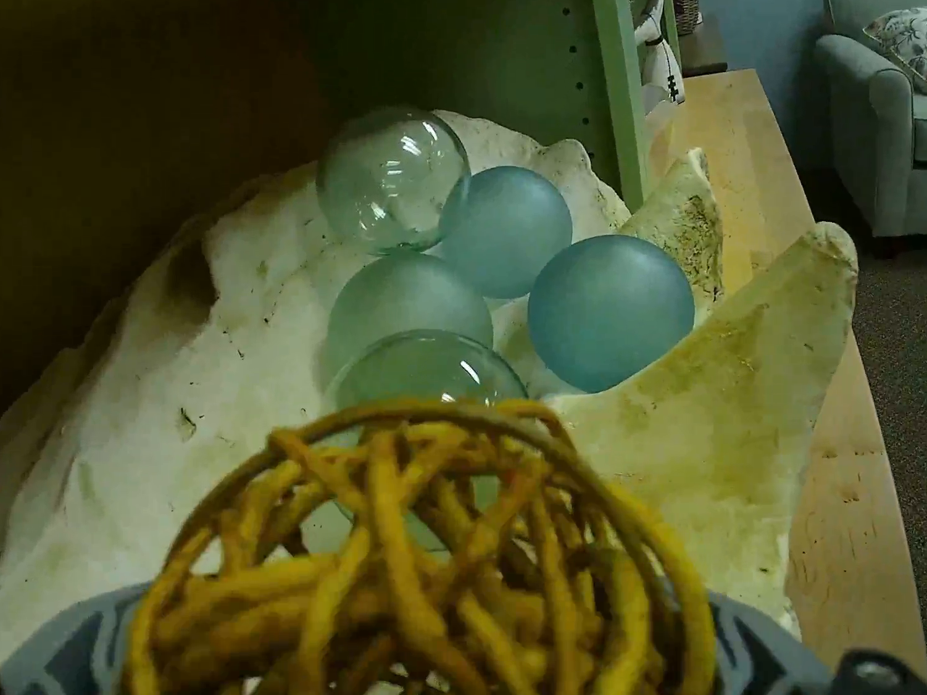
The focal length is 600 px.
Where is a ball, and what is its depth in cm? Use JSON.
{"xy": [611, 304], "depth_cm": 29.8}
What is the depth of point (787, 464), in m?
0.226
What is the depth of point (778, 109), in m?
2.338
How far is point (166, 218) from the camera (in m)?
0.427
